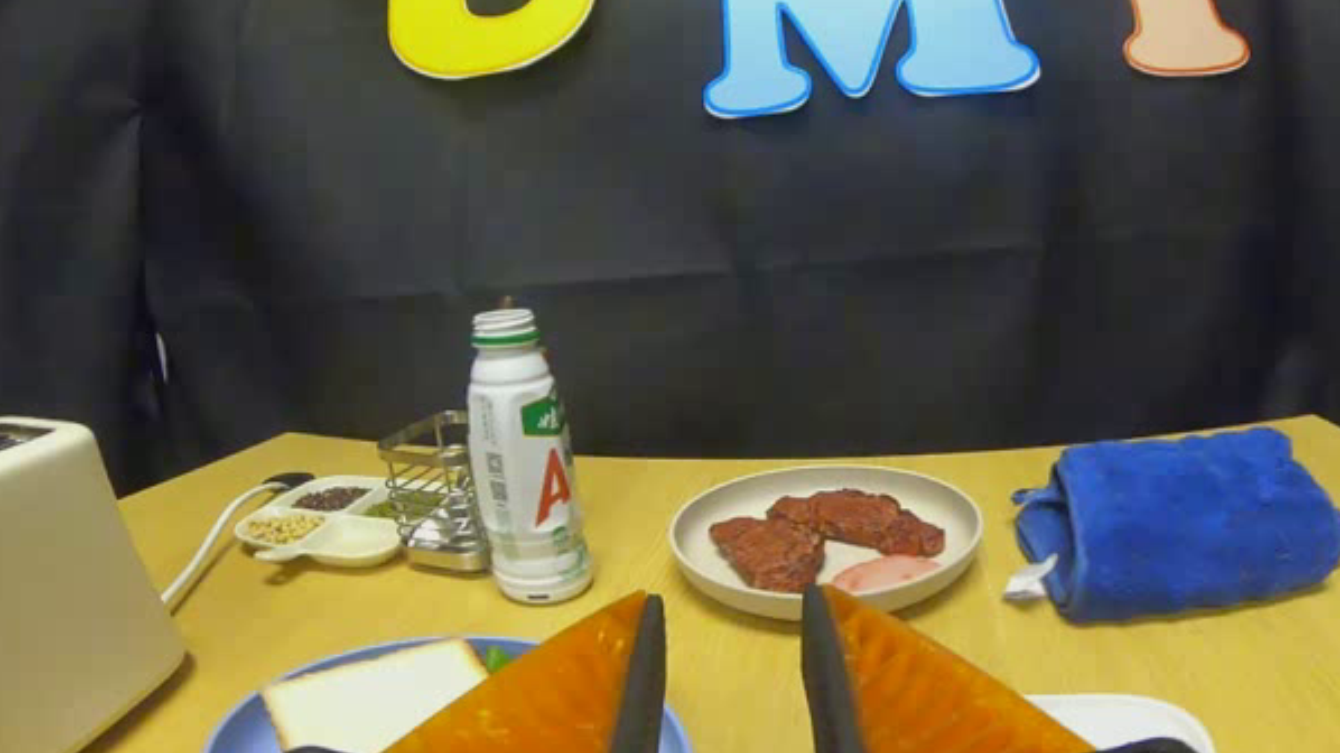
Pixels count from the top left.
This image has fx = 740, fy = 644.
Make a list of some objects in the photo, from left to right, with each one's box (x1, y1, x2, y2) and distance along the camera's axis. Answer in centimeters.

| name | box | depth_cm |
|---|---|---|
| white divided dish | [233, 475, 401, 567] | 48.2 |
| metal wire rack | [376, 410, 488, 574] | 46.2 |
| white bottle | [466, 307, 592, 603] | 39.6 |
| white plate | [670, 464, 981, 621] | 47.9 |
| brown meat piece | [708, 518, 825, 594] | 42.3 |
| brown meat piece | [769, 489, 943, 558] | 47.1 |

